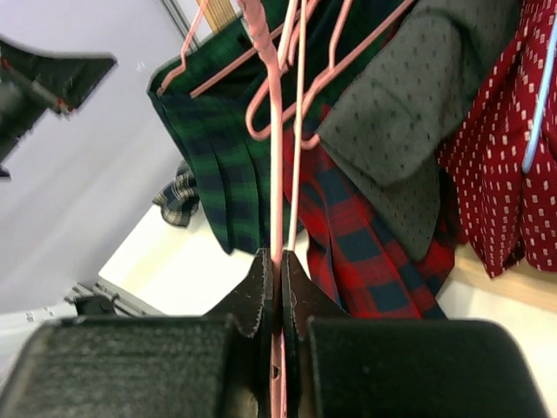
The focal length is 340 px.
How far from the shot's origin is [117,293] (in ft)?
2.682

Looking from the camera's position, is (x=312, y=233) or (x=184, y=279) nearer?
(x=312, y=233)

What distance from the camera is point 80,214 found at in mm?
874

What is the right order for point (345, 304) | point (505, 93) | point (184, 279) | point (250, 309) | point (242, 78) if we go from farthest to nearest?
point (184, 279) > point (242, 78) > point (345, 304) > point (505, 93) > point (250, 309)

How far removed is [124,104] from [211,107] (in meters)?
0.539

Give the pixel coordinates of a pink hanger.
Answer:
(276,174)

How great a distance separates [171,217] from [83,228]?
28.9 cm

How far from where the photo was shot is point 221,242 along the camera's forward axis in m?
0.730

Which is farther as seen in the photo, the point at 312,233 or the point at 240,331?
the point at 312,233

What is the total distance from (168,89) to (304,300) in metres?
0.477

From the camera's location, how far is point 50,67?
386 millimetres

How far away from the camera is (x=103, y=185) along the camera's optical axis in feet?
2.976

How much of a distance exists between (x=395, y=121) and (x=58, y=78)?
14.88 inches

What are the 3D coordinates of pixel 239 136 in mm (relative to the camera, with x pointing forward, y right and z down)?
(579, -72, -130)

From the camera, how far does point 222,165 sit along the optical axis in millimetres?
611

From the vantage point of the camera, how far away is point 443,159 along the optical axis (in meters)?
0.395

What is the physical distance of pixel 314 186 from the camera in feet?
1.321

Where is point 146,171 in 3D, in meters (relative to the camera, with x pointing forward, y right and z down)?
(0.999, -0.398, -0.122)
